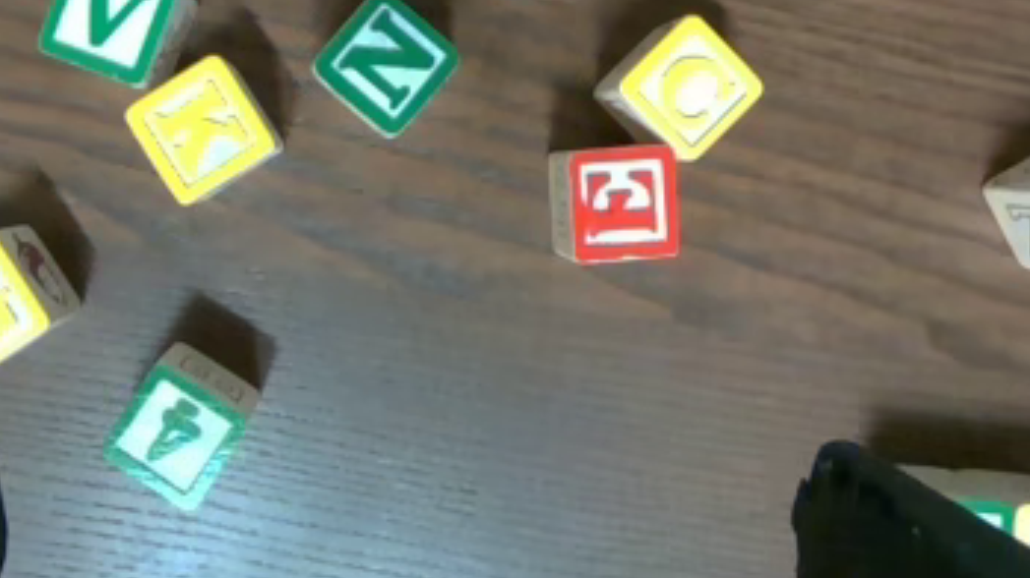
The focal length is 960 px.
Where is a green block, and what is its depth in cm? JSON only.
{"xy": [391, 57], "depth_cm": 25.6}
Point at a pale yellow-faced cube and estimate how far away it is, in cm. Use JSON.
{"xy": [199, 125], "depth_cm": 25.4}
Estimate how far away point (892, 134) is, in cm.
29.1
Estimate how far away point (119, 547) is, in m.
0.284
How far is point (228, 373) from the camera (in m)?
0.279
